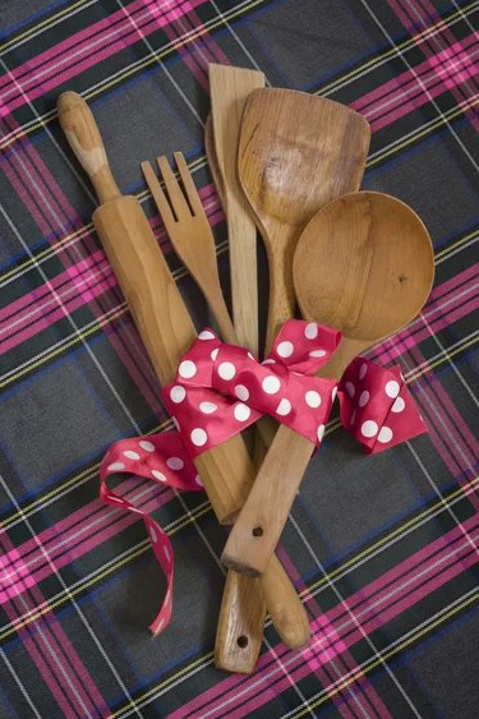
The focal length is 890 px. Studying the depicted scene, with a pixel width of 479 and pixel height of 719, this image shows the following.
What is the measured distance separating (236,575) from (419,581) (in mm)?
147

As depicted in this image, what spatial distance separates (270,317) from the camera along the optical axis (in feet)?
2.24

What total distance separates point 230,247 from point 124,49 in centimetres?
20

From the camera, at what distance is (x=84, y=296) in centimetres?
71

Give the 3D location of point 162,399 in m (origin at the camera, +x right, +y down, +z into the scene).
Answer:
(-0.06, 0.03, 0.70)

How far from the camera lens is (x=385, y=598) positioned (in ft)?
2.27

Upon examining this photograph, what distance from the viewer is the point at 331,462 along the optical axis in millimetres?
702

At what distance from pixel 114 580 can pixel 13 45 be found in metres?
0.44

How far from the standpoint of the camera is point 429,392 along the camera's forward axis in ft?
2.36

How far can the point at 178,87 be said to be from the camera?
0.74 metres

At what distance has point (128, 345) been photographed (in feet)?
2.32

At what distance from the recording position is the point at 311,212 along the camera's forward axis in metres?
0.69

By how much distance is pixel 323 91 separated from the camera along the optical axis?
746mm

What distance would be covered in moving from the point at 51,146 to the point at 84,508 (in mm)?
294

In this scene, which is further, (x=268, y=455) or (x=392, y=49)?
(x=392, y=49)

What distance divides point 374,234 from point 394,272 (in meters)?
0.03

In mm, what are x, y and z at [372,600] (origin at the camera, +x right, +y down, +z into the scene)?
(104, 188, 692)

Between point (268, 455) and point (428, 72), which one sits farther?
point (428, 72)

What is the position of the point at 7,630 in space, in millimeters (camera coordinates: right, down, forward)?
(-177, 206, 675)

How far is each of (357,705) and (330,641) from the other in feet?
0.17
